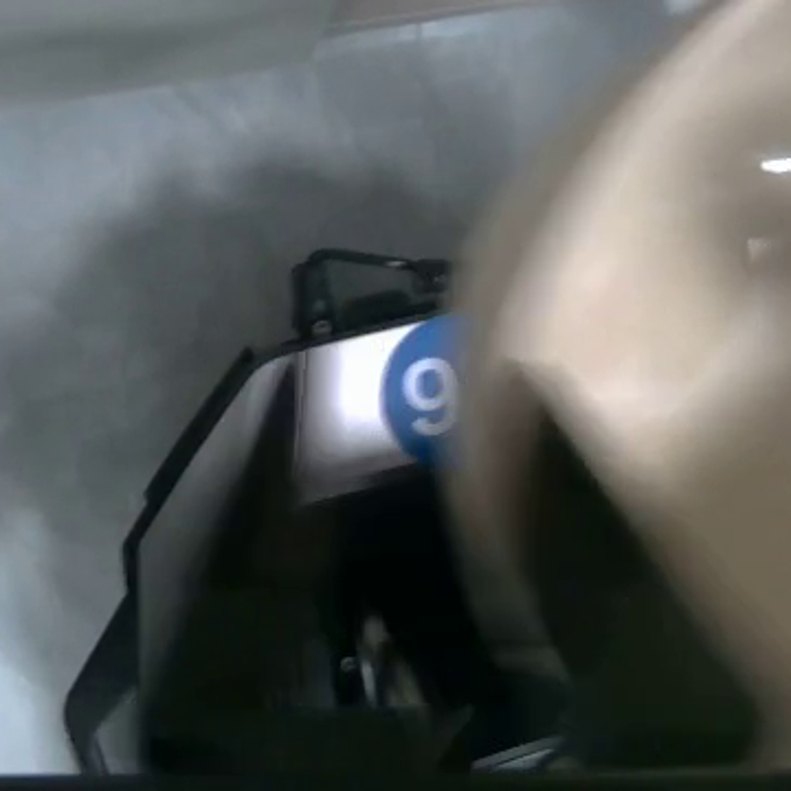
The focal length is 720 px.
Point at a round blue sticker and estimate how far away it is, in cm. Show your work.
Pixel: (422, 381)
Edges: (418, 326), (418, 458)
Apparent size = 458 - 326 = 132 px
Physical size ≈ 8.3 cm
Distance from the camera = focal length * physical size / apparent size = 720 * 8.3 / 132 = 45.3 cm
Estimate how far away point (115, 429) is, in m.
0.635
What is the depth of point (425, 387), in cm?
44.7
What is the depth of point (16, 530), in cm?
64.2
